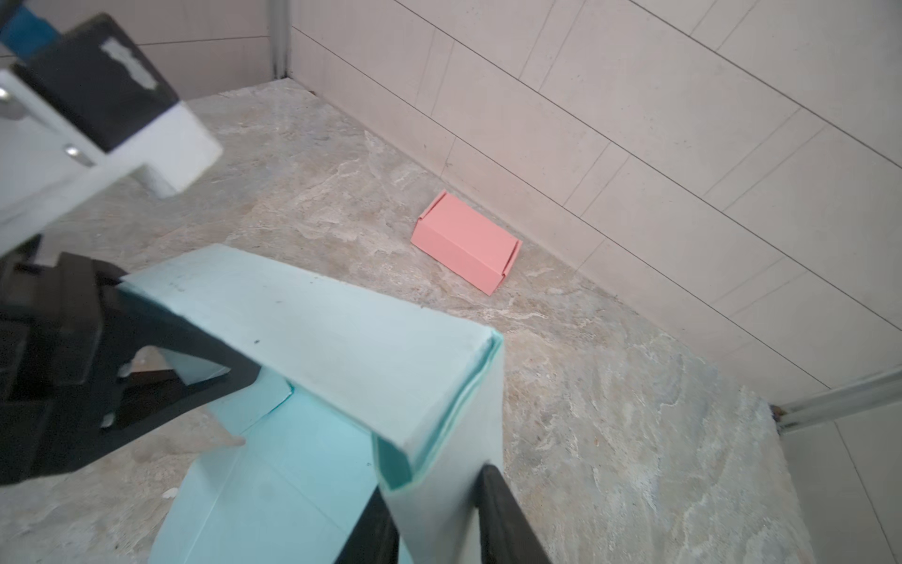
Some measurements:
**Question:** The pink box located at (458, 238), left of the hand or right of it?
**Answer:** right

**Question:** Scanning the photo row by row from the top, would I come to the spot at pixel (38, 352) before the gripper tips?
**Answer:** yes

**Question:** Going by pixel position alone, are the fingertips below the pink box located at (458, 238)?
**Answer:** yes

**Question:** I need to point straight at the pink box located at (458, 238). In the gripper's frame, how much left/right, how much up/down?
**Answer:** right 4.2 cm; down 4.6 cm

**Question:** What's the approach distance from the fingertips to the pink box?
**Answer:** 40.7 cm

